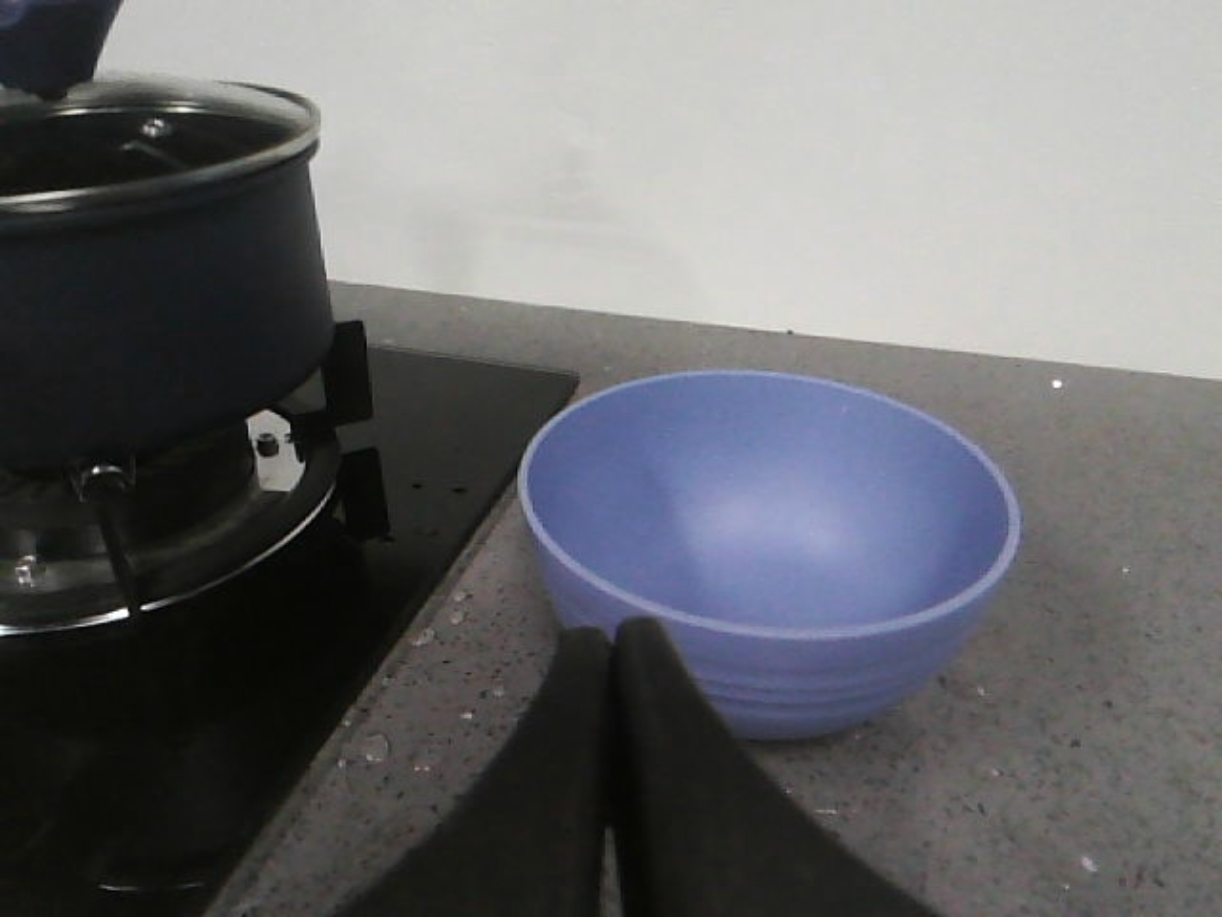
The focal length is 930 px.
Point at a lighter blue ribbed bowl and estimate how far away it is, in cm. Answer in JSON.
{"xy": [768, 541], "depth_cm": 34.9}
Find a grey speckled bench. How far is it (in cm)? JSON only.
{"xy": [1108, 767], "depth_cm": 28.3}
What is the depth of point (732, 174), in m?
0.56
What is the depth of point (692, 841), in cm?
6.9
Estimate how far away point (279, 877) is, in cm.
24.7
